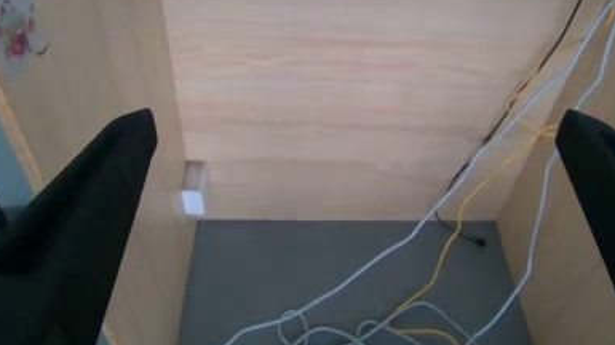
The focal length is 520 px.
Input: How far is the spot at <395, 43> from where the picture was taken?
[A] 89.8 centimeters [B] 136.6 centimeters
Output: A
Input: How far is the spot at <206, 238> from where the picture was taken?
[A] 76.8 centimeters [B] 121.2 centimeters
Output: B
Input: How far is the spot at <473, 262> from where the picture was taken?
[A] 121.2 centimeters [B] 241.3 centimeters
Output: A
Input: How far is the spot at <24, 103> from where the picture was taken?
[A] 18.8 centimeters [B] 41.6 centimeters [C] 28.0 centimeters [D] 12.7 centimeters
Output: B
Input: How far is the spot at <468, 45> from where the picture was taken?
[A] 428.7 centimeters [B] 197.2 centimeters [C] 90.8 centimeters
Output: C
